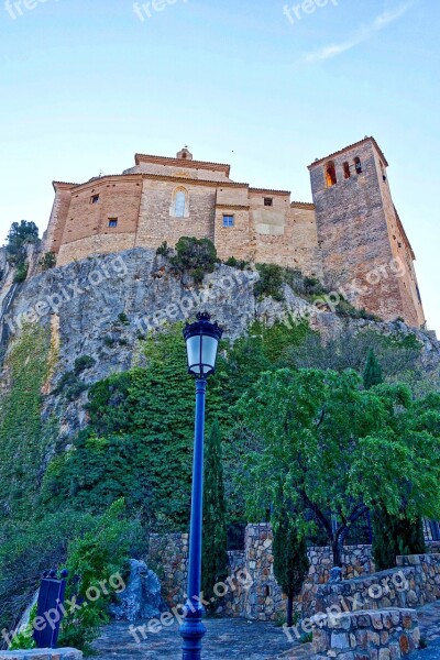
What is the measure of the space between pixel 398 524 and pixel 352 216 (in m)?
24.9

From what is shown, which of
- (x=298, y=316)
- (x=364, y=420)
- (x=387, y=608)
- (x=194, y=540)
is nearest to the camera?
(x=194, y=540)

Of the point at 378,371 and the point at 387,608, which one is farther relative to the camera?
the point at 378,371

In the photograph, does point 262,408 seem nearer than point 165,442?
Yes

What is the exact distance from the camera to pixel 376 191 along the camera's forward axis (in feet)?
101

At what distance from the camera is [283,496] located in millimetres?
8133

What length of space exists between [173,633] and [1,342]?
2116 cm

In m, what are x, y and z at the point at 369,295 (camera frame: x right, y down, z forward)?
(9.29, -2.16, 27.95)

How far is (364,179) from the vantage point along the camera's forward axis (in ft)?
104

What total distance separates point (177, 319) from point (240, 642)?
1722cm

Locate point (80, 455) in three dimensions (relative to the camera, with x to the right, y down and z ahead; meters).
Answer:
(-5.16, 4.67, 16.62)

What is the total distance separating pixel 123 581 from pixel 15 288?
2207cm

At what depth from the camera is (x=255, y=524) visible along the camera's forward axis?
1242cm

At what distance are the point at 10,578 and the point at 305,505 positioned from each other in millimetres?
6634

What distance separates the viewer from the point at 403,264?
29.8m

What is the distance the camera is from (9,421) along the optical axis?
21.8m

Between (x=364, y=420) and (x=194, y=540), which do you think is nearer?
(x=194, y=540)

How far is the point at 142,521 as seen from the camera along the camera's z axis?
50.2ft

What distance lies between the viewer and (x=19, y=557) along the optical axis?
1003cm

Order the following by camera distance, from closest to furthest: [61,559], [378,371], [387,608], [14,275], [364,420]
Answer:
[387,608]
[364,420]
[61,559]
[378,371]
[14,275]

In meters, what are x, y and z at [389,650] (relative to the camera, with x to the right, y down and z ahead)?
(1.93, 3.65, 5.10)

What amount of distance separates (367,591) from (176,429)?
12217mm

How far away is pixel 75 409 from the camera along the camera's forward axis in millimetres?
20172
